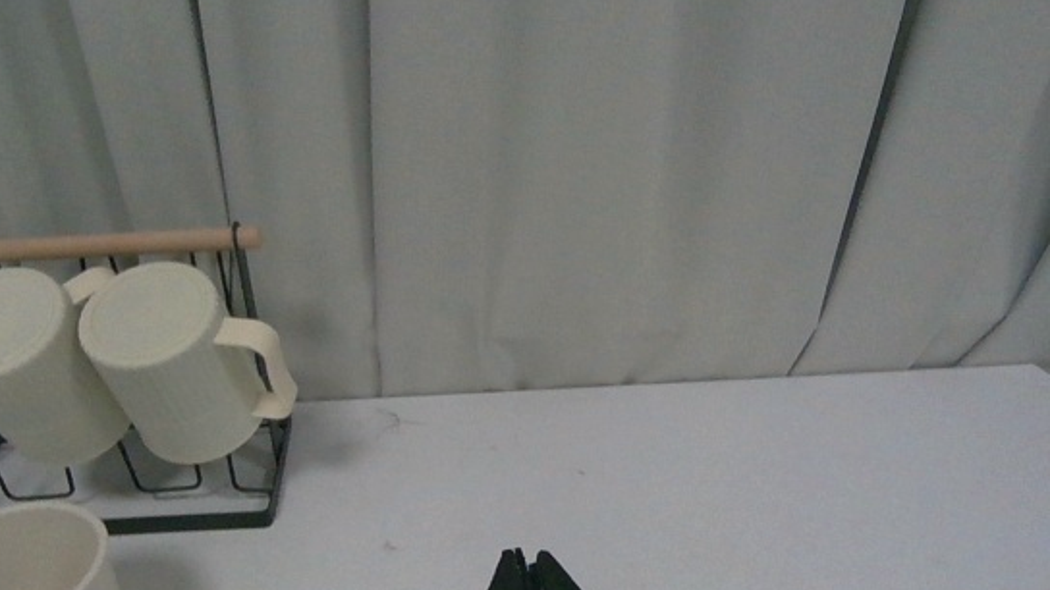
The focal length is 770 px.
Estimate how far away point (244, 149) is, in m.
0.473
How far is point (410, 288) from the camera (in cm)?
55.3
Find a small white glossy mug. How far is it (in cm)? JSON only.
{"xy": [0, 346], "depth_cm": 39.0}
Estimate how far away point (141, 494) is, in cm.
52.1
